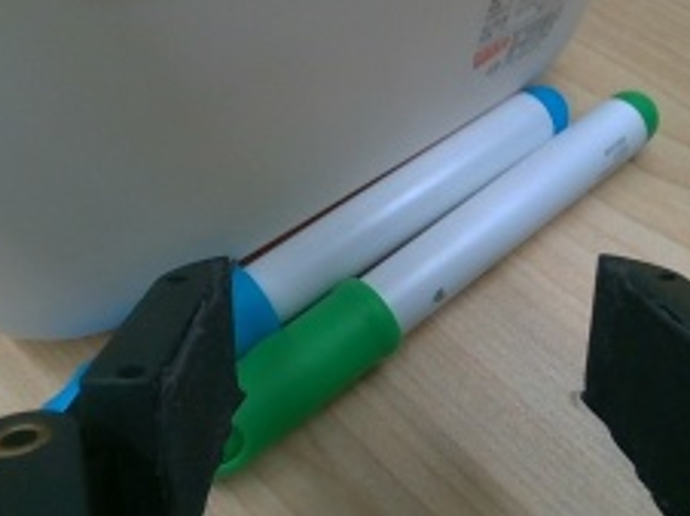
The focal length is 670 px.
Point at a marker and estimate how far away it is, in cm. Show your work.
Position in the image: (386, 215)
Opposite edges: (373, 185), (408, 235)
Span in pixels = sqrt((408 - 373)^2 + (235 - 185)^2) = 61 px
True span: about 1.3 cm
Depth = focal length * true span / span in pixels = 670 * 1.3 / 61 = 14.3 cm
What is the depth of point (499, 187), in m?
0.145
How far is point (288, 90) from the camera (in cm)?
10.1
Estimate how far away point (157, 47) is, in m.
0.079
